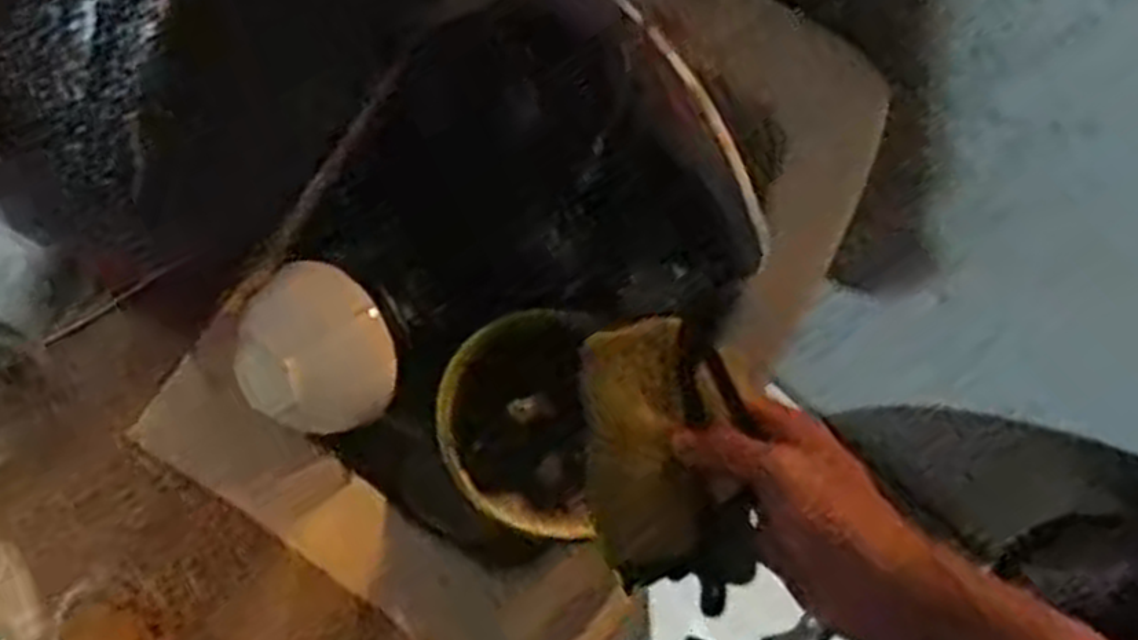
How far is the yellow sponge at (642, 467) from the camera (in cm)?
58.2
